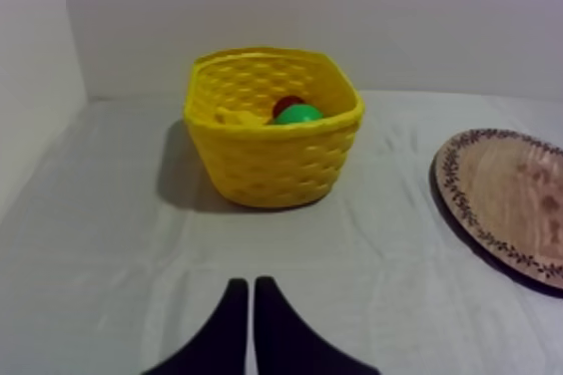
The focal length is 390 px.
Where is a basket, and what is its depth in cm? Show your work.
Location: (273, 165)
Edges: (184, 120), (354, 135)
Size in the image = √((354 - 184)² + (135 - 120)²) = 171 px
True size ≈ 16.5 cm
Depth = focal length × true size / size in the image = 390 × 16.5 / 171 = 37.6 cm
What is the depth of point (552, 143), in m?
0.466
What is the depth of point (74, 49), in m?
0.630
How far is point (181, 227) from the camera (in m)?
0.404
